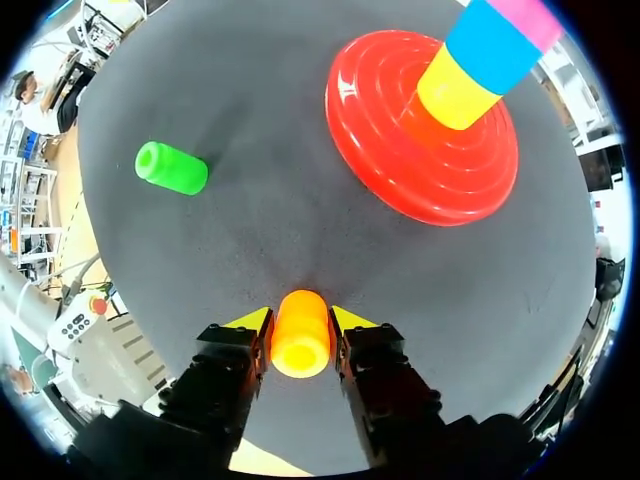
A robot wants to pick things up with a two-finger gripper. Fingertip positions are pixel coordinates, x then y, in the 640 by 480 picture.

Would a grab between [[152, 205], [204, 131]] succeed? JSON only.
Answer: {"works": true}

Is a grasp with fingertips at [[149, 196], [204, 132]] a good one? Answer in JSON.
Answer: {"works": true}

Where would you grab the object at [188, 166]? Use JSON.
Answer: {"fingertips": [[165, 203], [191, 138]]}

